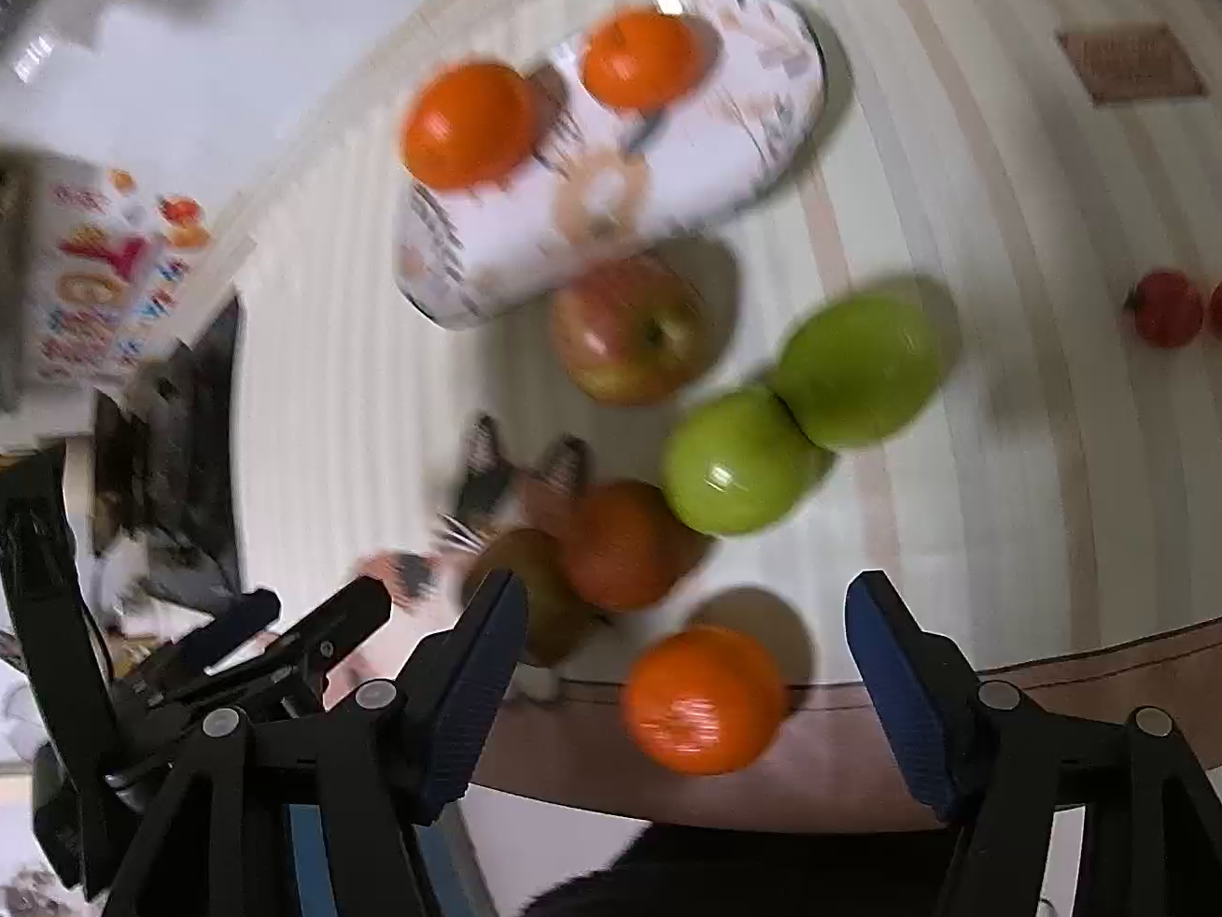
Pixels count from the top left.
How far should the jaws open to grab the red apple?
60 millimetres

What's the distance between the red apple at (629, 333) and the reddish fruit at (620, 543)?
78 millimetres

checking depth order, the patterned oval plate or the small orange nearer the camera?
the small orange

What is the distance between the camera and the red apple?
209 millimetres

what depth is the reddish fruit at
215 millimetres

